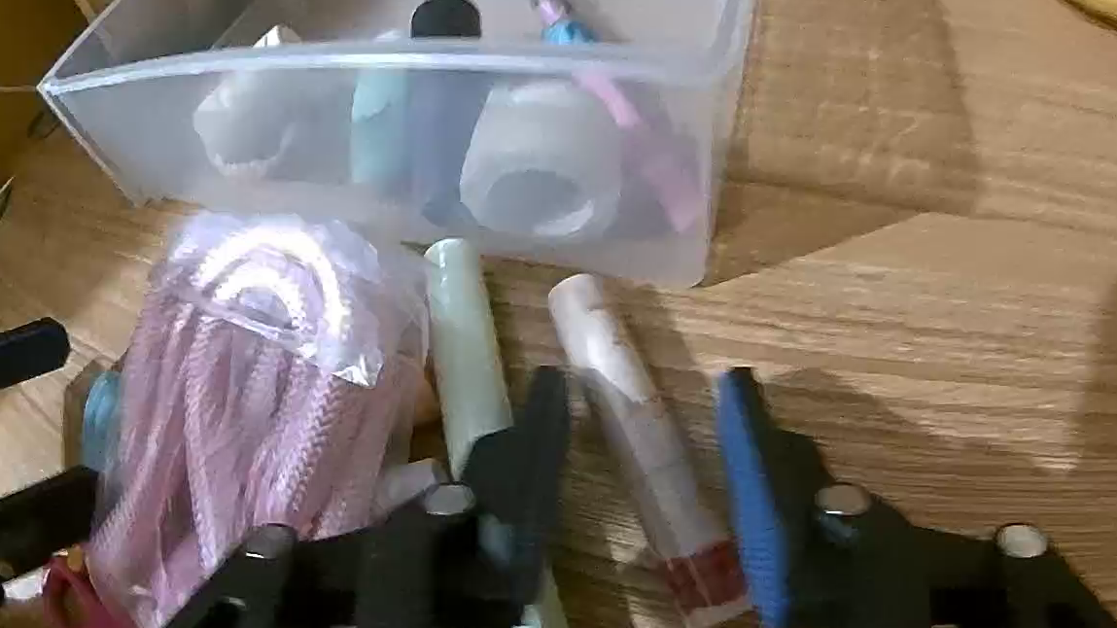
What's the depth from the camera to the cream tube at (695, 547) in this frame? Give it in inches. 4.1 inches
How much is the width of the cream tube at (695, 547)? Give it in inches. 0.6 inches
